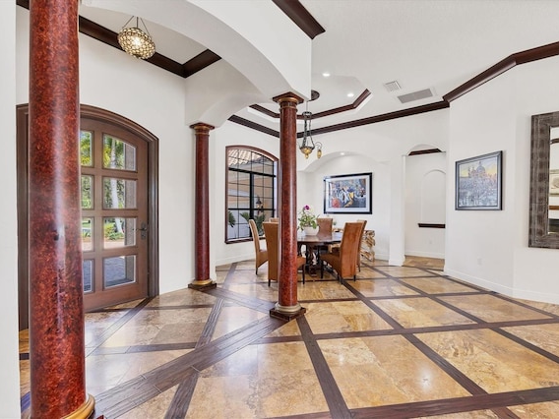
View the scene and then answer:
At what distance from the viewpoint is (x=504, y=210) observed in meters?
3.65

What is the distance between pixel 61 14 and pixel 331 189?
666cm

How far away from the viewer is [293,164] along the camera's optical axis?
3.05 metres

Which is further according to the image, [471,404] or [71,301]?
[471,404]

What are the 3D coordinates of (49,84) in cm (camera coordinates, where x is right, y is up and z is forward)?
(-107, 59, 128)

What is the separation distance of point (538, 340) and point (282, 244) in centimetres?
260

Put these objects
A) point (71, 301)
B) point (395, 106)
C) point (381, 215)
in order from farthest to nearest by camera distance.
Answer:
point (381, 215) > point (395, 106) > point (71, 301)

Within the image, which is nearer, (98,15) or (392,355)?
(392,355)

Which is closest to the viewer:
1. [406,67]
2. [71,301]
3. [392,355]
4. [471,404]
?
[71,301]

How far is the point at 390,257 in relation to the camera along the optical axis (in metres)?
5.77

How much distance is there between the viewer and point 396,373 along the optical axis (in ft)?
6.40

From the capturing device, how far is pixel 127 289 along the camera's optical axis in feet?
11.6

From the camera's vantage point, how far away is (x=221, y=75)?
3615 mm

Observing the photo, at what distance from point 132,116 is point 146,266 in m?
1.99

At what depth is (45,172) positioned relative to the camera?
1265 mm

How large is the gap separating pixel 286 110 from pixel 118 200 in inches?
94.1

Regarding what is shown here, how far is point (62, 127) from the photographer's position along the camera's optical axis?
4.27ft

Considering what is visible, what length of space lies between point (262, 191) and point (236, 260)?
6.16ft

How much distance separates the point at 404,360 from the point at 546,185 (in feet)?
10.3

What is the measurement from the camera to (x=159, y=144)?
3.75 metres

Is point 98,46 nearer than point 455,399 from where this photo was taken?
No

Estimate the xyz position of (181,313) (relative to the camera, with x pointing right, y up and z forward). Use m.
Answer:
(-1.14, -1.21, 3.13)

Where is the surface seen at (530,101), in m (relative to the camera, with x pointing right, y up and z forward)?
(3.38, 1.45, 3.43)
